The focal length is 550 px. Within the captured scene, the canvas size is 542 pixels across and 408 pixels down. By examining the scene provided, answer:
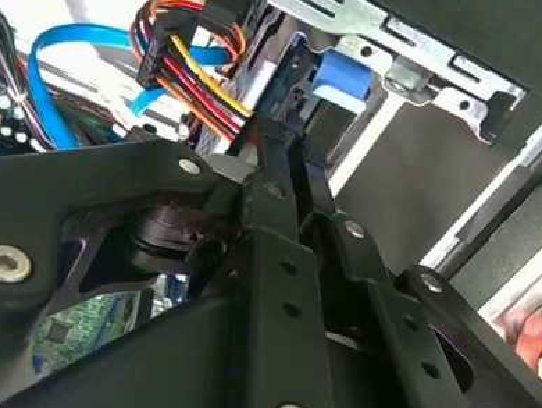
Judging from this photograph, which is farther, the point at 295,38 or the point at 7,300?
the point at 295,38

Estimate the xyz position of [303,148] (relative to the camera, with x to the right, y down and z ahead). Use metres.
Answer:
(0.009, -0.015, 0.150)

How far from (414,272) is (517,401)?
35 millimetres

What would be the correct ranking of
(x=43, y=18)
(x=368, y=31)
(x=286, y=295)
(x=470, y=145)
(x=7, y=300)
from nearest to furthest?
(x=7, y=300), (x=286, y=295), (x=368, y=31), (x=470, y=145), (x=43, y=18)

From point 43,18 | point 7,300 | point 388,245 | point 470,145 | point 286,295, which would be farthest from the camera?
point 43,18

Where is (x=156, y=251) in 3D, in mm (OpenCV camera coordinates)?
(-23, 10, 112)

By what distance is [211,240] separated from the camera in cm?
11.3

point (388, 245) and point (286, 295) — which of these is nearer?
point (286, 295)

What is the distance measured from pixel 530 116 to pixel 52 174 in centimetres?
13.4

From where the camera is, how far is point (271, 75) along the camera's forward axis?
6.83 inches

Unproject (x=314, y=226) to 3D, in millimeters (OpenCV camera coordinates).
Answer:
(10, 5, 129)

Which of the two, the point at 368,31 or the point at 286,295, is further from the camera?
the point at 368,31

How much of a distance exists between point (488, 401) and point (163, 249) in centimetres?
6.8

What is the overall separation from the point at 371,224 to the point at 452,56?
0.136m

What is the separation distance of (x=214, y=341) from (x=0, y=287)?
30mm

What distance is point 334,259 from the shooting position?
0.378 ft

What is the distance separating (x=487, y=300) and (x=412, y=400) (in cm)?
12.8

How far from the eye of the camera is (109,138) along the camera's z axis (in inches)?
11.24

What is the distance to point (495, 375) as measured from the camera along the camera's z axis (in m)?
0.104

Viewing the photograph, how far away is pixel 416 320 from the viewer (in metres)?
0.097

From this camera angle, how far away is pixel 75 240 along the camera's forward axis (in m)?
0.088

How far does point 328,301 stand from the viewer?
0.366 ft

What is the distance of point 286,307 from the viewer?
0.276 ft
